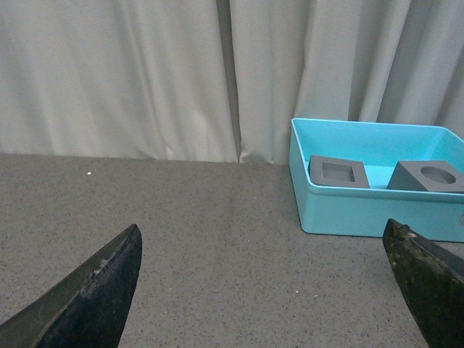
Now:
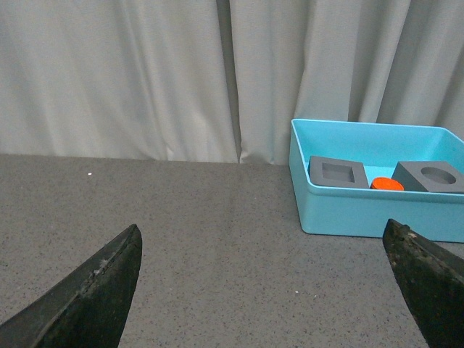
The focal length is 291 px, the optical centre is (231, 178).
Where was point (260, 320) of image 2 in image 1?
[260, 320]
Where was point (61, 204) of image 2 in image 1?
[60, 203]
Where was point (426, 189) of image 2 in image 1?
[426, 189]
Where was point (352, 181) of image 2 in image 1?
[352, 181]
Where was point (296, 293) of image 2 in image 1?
[297, 293]
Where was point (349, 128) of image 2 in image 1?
[350, 127]
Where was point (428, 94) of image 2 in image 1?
[428, 93]
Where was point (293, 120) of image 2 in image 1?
[293, 120]
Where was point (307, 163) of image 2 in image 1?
[307, 162]
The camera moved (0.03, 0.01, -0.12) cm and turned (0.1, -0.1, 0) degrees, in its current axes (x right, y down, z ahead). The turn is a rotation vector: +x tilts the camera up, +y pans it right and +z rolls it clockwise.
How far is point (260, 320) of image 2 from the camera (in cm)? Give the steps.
In image 1: (260, 320)
Lens distortion: small
Corrected for the turn = (260, 320) rotated by (-0.1, 0.1, 0) degrees = (261, 321)
Parallax in x = 261 - 260 = 1 px, too small to triangulate
Depth by eye ≈ 34.7 cm
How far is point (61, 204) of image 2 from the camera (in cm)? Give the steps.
In image 1: (60, 203)
Lens distortion: small
Corrected for the turn = (60, 203) rotated by (-0.1, 0.1, 0) degrees = (61, 203)
Parallax in y = 203 - 204 = -1 px, too small to triangulate
Depth by eye ≈ 51.5 cm
